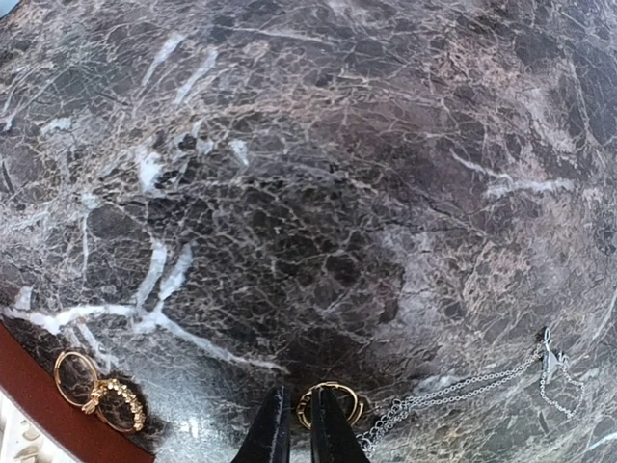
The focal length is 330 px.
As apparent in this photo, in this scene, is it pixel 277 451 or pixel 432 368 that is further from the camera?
pixel 432 368

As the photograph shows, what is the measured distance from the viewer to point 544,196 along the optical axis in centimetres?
10.1

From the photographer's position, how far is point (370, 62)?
10.0 centimetres

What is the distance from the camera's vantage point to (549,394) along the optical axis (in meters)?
0.10

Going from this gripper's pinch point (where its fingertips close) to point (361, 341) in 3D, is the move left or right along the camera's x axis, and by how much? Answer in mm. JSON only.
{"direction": "right", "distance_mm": 19}

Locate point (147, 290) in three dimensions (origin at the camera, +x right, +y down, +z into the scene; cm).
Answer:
(-4.9, 1.9, 9.7)

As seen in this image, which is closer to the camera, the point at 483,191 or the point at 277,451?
the point at 277,451

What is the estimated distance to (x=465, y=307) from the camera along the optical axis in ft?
0.33

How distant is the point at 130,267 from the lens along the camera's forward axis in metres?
0.10

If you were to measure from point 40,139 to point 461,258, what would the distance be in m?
0.16

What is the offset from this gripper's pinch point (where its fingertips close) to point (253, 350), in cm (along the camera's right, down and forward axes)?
(-1.5, -1.5, 0.5)

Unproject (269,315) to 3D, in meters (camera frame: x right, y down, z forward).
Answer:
(-0.009, 0.025, 0.098)

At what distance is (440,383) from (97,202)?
133 mm

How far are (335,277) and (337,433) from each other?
46 millimetres

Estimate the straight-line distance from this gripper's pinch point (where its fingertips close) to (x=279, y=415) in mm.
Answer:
20

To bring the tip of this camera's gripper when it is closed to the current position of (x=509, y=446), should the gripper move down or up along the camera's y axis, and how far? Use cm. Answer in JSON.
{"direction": "down", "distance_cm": 3.9}

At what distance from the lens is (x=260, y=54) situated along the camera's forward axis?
0.325ft

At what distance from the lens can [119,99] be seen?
0.10m

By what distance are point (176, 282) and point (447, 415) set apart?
4.15 inches

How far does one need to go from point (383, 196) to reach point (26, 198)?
0.13 meters

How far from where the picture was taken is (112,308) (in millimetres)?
97

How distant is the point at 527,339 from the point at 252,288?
0.341ft

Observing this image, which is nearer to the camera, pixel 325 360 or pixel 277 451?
pixel 277 451

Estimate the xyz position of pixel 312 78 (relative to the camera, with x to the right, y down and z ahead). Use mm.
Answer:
(4, -50, 99)

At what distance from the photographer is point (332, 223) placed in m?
0.10
